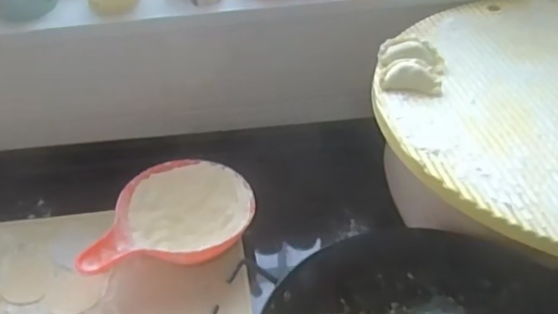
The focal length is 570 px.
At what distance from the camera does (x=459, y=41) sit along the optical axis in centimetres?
69.0

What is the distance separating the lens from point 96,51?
849mm

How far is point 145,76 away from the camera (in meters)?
0.900

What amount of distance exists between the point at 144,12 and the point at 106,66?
0.528 feet

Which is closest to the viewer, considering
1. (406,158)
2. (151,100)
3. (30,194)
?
(406,158)

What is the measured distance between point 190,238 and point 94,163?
0.219 m

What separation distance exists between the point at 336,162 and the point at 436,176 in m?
0.268

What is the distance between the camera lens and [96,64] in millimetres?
858

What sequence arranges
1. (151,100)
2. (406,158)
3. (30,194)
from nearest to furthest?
(406,158) → (30,194) → (151,100)

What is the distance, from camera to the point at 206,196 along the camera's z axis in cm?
75.9

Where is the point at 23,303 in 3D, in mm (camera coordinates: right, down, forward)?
(-311, 177, 662)

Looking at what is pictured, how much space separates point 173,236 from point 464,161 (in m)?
0.361

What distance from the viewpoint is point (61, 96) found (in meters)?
0.851

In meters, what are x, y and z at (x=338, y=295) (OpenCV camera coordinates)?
(0.060, 0.148, 0.634)

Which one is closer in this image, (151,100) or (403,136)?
(403,136)

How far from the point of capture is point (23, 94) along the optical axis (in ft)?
2.664

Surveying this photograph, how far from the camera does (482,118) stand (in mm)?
602

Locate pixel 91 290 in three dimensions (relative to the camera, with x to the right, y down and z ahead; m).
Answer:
(-0.232, 0.164, 0.680)

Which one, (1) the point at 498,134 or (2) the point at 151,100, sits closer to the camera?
(1) the point at 498,134

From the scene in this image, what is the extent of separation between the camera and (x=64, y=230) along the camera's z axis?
753 mm

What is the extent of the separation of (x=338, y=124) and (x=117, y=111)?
362 millimetres

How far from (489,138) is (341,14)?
0.995 feet
